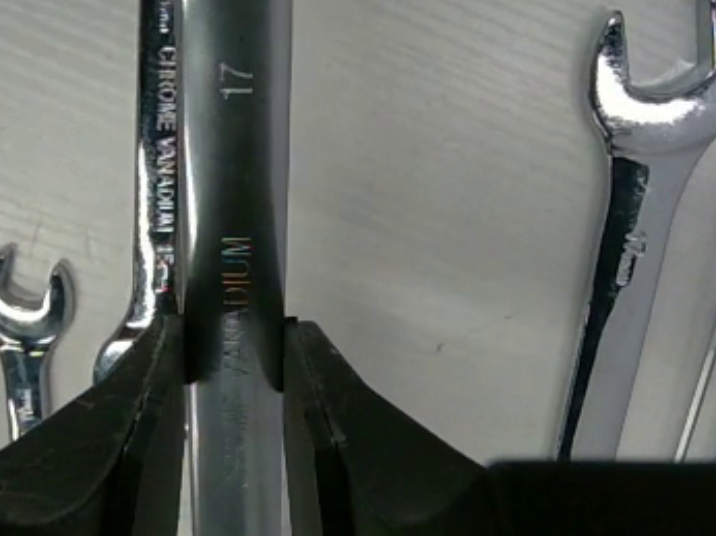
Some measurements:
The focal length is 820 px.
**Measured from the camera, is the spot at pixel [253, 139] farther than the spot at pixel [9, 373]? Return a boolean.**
False

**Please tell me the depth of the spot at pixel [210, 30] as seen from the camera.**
0.111 m

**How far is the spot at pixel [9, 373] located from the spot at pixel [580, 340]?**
0.141 m

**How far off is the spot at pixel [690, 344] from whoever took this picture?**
0.208 m

